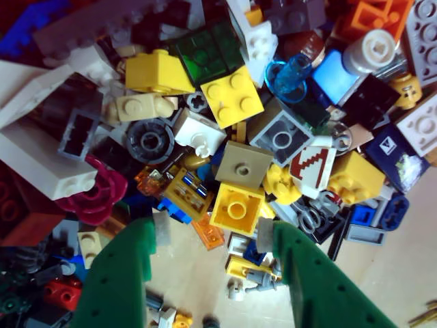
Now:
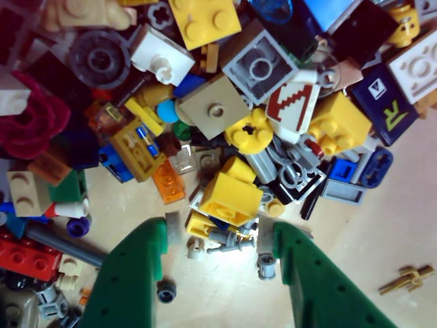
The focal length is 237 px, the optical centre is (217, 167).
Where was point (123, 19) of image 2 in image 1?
[167, 108]
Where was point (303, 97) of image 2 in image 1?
[320, 159]
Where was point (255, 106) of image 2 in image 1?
[279, 167]
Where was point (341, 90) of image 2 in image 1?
[355, 149]
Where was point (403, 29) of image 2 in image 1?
[406, 95]
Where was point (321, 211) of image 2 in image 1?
[348, 253]
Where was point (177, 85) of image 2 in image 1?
[212, 154]
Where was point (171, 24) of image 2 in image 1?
[206, 107]
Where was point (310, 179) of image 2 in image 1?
[331, 222]
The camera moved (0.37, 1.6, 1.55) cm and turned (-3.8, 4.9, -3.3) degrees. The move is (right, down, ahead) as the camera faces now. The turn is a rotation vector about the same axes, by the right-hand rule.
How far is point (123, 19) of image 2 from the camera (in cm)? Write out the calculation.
In image 1: (167, 108)
Lens distortion: small
With the camera's turn undone = (167, 108) rotated by (3.8, -4.9, 3.3) degrees = (148, 86)
Shift in y = 86 − 19 = 67 px
Pixels from centre = 86 − 167 = -81 px
Depth = (focal length × move down − pixels from centre × move ahead) / shift = (237 × 1.6 − (-81) × 1.55) / 67 = (379.2 − (-125.55)) / 67 = 504.75 / 67 = 7.5 cm
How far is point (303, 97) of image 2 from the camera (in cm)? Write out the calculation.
In image 1: (320, 159)
Lens distortion: small
With the camera's turn undone = (320, 159) rotated by (3.8, -4.9, 3.3) degrees = (298, 149)
Shift in y = 149 − 97 = 52 px
Pixels from centre = 149 − 167 = -18 px
Depth = (focal length × move down − pixels from centre × move ahead) / shift = (237 × 1.6 − (-18) × 1.55) / 52 = (379.2 − (-27.9)) / 52 = 407.1 / 52 = 7.8 cm
